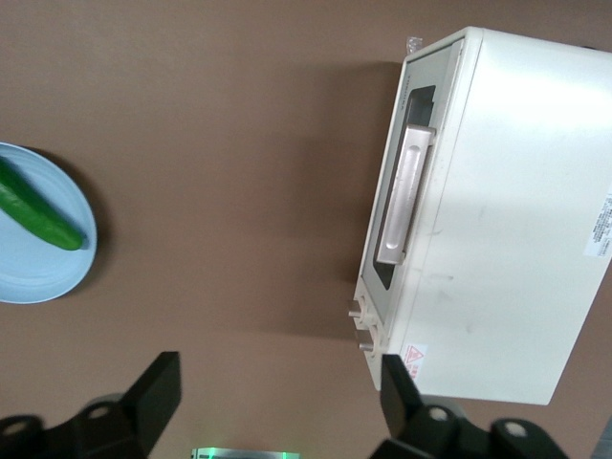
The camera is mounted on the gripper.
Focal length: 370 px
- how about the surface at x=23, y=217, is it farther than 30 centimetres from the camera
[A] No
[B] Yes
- B
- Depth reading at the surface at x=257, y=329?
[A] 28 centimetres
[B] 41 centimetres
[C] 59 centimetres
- C
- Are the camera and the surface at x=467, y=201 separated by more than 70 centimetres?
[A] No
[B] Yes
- A
